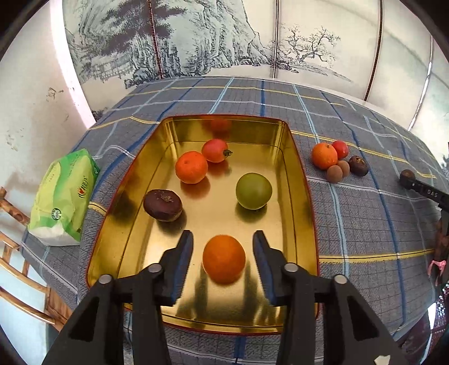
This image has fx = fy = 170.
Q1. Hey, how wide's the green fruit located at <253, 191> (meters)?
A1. 0.037 meters

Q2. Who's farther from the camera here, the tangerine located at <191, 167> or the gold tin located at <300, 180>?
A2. The tangerine

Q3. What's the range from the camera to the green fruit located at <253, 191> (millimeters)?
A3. 165 millimeters

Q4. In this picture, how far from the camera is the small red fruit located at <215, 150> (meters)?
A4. 0.212 meters

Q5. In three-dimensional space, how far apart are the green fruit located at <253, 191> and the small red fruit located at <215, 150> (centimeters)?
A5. 8.0 centimeters

